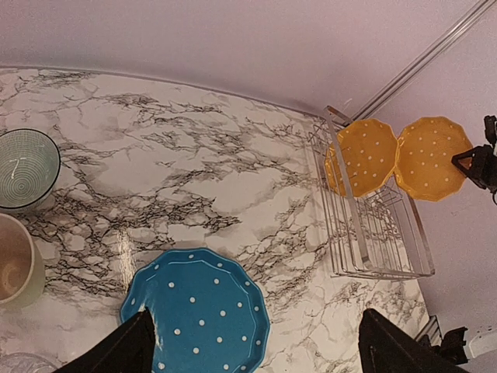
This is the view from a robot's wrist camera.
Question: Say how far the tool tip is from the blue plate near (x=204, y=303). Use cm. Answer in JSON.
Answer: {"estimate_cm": 25.1}

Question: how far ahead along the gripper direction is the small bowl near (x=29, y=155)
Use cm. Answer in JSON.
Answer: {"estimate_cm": 19.3}

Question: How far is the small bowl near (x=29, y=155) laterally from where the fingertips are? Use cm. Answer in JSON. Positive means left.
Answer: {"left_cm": 30.1}

